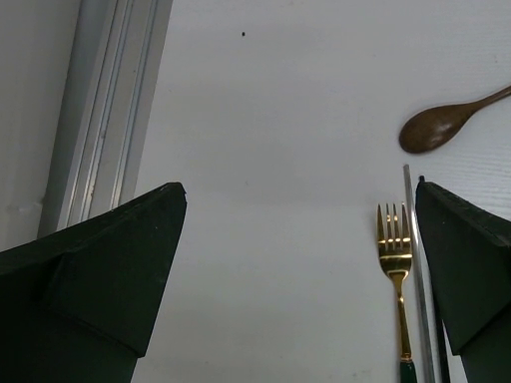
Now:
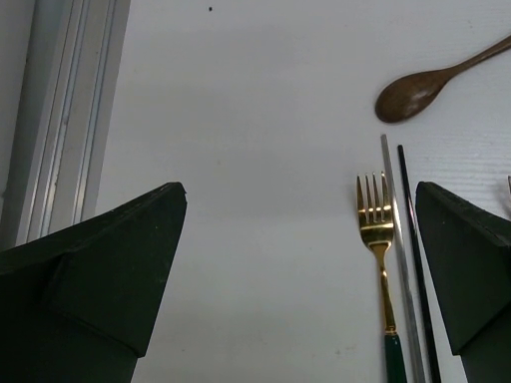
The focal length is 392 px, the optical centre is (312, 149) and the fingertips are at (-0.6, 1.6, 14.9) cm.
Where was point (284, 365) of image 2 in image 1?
out of view
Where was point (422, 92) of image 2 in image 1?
[446, 125]
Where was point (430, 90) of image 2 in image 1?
[454, 123]
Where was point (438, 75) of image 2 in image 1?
[462, 108]
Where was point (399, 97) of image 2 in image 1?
[423, 129]
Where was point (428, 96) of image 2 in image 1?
[452, 129]
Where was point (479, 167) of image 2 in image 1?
[499, 201]
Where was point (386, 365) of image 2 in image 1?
out of view
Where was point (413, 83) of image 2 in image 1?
[437, 116]
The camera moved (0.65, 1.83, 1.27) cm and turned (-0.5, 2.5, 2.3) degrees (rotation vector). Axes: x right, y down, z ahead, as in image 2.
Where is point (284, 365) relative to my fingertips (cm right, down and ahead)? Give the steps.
In image 1: out of view, so can't triangulate
Depth by eye ≈ 26.6 cm
Right of the camera = (x - centre x) * depth / focal length = (284 - 312) * 26.6 / 392 = -1.9 cm
Down from the camera = (y - centre y) * depth / focal length = (365 - 149) * 26.6 / 392 = 14.7 cm
From the fingertips = (right, down, depth) - fingertips = (-1.9, 14.7, 26.6) - (-0.6, 1.6, 14.9) = (-1.3, 13.1, 11.7) cm
Is that point where the fingertips would close? no
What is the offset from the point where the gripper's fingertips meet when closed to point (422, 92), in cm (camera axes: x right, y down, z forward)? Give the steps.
In image 1: (446, 125)
Lens distortion: small
Corrected for the turn = (446, 125) rotated by (0.5, -2.5, -2.3) degrees = (426, 117)
Shift in y = 117 - 92 = 25 px
Pixels from centre = 117 - 149 = -32 px
Depth = (focal length * move down - pixels from centre * move ahead) / shift = (392 * 1.83 - (-32) * 1.27) / 25 = (717.36 - (-40.64)) / 25 = 758 / 25 = 30.3 cm
Right of the camera = (x - centre x) * depth / focal length = (422 - 312) * 30.3 / 392 = 8.5 cm
Down from the camera = (y - centre y) * depth / focal length = (92 - 149) * 30.3 / 392 = -4.4 cm
From the fingertips = (right, down, depth) - fingertips = (8.5, -4.4, 30.3) - (-0.6, 1.6, 14.9) = (9.1, -6.0, 15.4) cm
Is that point where the fingertips would close? no
